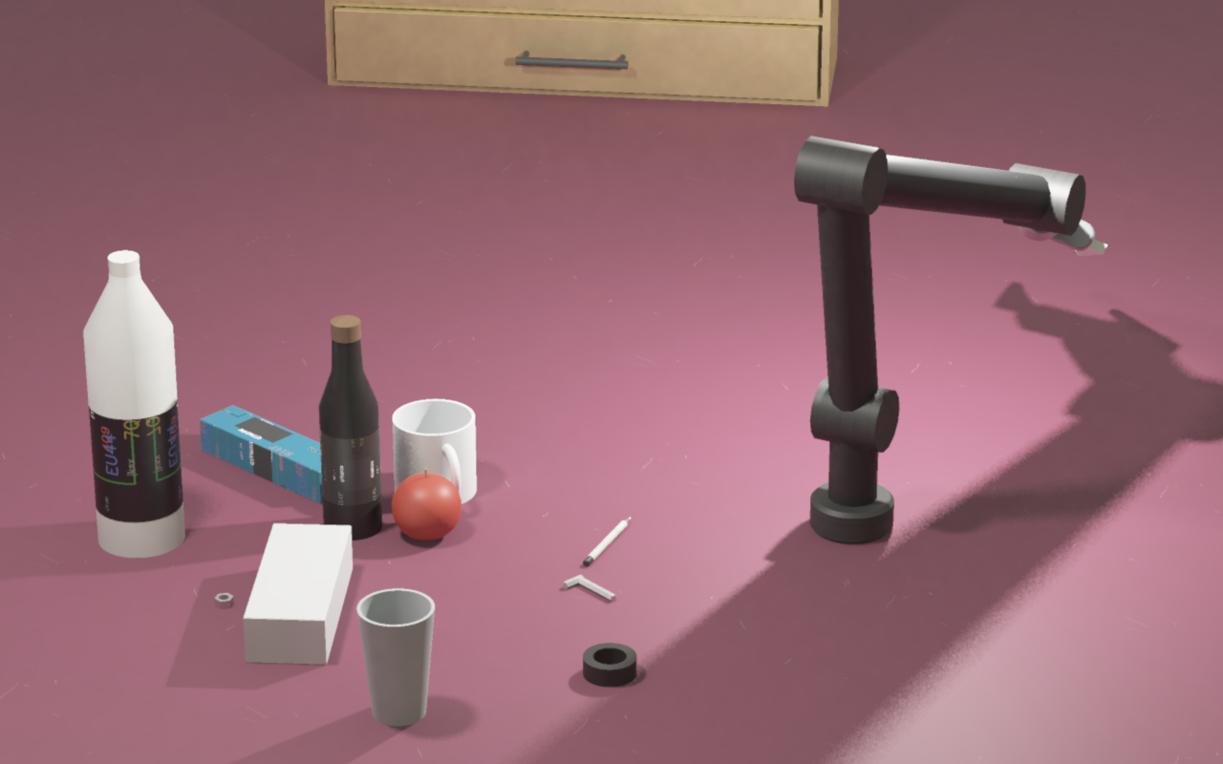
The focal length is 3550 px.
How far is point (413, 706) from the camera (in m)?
3.270
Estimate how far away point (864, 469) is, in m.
3.579
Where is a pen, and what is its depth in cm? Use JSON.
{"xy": [606, 542], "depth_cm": 358.7}
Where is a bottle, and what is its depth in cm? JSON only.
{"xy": [134, 417], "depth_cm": 350.6}
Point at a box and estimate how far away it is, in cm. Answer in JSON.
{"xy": [264, 450], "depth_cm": 371.4}
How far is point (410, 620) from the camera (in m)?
3.288
